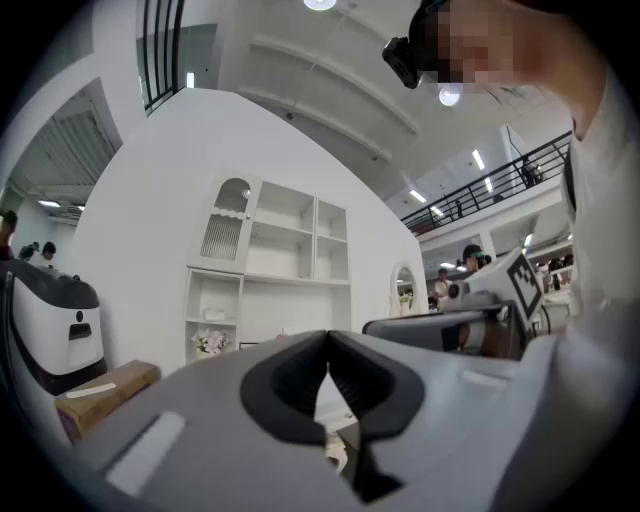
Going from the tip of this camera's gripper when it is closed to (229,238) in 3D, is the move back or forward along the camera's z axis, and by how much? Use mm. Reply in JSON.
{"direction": "forward", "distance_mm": 624}

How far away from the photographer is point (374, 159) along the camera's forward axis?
4.950m

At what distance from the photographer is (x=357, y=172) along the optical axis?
5.086 metres

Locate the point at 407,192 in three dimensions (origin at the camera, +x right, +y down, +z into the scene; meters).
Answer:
(3.459, -2.585, 5.410)

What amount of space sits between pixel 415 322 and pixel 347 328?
1028 millimetres

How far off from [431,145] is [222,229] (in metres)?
6.606

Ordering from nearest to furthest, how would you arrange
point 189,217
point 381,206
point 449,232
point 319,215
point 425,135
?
1. point 189,217
2. point 319,215
3. point 381,206
4. point 449,232
5. point 425,135

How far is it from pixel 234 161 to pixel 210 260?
38.43 inches

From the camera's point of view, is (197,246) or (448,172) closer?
(197,246)

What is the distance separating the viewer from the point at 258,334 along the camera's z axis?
2.931 feet

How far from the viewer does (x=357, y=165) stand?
4923 millimetres

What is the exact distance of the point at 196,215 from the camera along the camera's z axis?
2.798 ft

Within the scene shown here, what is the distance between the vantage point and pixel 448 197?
4.073 m

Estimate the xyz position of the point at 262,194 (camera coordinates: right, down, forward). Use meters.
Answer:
(-0.455, -0.465, 1.051)

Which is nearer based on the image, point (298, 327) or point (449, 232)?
point (298, 327)

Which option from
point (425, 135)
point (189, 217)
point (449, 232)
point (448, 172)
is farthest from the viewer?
point (448, 172)

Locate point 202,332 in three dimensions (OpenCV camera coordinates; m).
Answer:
(-0.656, 0.420, 0.641)

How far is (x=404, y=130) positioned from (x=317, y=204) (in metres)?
5.614

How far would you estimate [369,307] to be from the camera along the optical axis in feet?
4.629

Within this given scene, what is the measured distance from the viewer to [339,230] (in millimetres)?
1266

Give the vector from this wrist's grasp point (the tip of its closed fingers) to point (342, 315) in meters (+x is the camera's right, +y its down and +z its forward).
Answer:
(0.142, 0.397, 0.973)

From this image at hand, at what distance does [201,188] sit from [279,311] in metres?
1.096

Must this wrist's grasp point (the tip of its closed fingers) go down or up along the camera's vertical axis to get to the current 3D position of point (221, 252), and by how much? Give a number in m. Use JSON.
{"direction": "up", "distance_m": 0.070}

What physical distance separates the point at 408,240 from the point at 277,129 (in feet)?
7.896

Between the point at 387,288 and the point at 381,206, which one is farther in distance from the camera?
the point at 381,206

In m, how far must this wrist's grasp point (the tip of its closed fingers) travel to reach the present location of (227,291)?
1.004

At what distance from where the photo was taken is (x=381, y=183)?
5341mm
